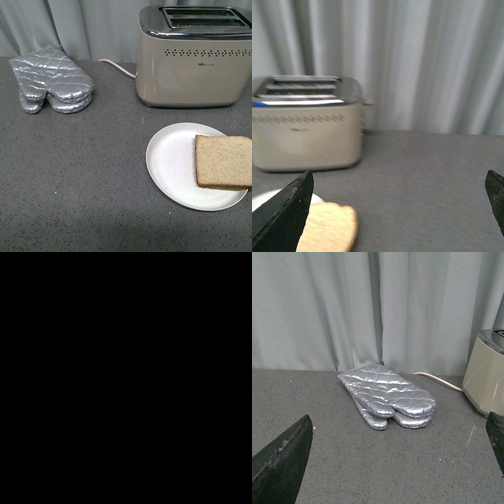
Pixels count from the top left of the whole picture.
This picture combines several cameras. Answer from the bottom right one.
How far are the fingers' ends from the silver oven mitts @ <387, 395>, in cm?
Approx. 43.1 centimeters
